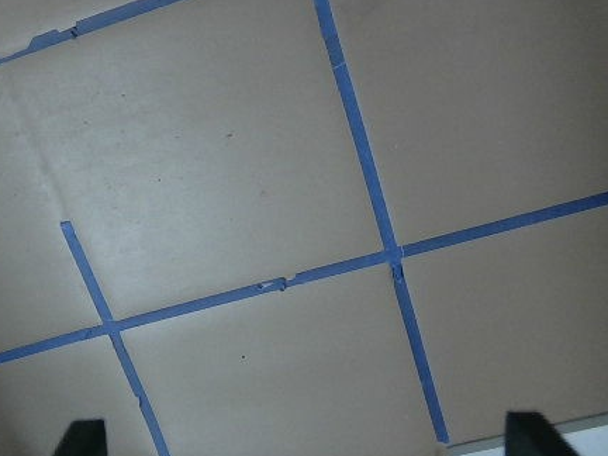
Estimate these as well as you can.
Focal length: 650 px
the spot at x=73, y=241 camera range (cm)	52.9
Euclidean distance the spot at x=539, y=261 to the spot at x=92, y=58 (cm)	37.8
the spot at x=199, y=296 observed depth (cm)	54.5
the spot at x=437, y=38 observed depth (cm)	46.7
distance camera to the spot at x=539, y=261 (cm)	52.9
depth to the spot at x=572, y=118 (cm)	48.7
estimated depth of the spot at x=92, y=58 (cm)	47.4
